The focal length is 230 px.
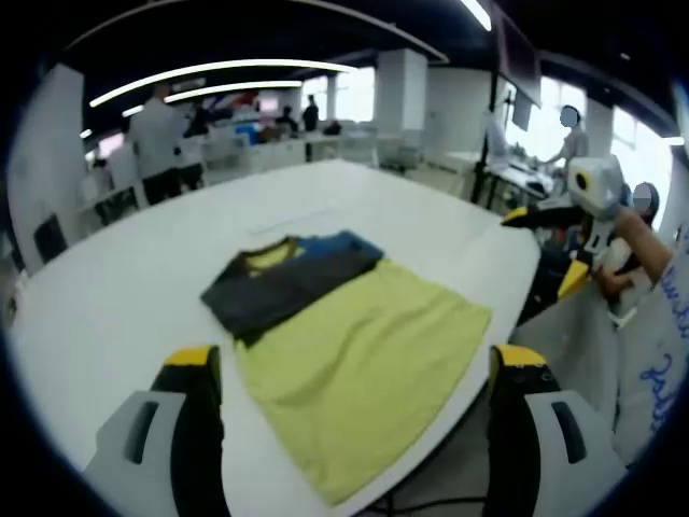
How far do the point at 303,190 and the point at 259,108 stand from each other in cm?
494.6

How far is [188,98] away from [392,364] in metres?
6.752

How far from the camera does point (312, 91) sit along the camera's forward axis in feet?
18.805

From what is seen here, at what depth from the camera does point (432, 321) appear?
33.6 cm

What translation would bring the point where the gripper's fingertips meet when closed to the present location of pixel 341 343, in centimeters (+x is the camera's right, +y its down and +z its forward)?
(-1.3, 7.2, 17.1)

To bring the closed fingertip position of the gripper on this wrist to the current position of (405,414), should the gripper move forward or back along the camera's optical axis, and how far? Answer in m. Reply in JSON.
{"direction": "forward", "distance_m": 0.089}

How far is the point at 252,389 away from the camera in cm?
22.1

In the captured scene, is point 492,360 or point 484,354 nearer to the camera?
point 492,360

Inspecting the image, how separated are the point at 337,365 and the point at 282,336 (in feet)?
0.293

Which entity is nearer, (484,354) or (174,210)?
(484,354)

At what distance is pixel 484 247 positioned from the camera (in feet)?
1.755

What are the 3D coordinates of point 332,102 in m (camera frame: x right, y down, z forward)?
(-0.580, -4.129, 5.336)

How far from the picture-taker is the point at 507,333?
0.307 meters

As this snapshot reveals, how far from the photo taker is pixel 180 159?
1653 mm

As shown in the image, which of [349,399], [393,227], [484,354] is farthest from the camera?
[393,227]

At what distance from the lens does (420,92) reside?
3.645 m

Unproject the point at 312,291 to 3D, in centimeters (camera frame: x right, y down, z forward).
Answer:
(-6.8, 6.5, 38.0)

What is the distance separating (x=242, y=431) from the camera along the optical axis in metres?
0.179

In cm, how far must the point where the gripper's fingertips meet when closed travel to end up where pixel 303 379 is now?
16.4

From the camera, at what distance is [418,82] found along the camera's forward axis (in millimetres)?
3480

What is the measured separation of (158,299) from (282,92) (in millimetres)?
6729

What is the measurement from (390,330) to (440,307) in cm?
10.3

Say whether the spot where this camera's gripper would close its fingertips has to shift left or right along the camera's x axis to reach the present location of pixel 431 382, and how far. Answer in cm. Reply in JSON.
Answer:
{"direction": "right", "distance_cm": 10.3}

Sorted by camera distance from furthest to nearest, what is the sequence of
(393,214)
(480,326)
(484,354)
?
(393,214)
(480,326)
(484,354)

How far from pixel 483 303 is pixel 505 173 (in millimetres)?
709

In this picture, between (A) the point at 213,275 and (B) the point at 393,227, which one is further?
(B) the point at 393,227

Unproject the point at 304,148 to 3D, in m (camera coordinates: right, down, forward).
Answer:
(-0.572, -1.221, 2.441)
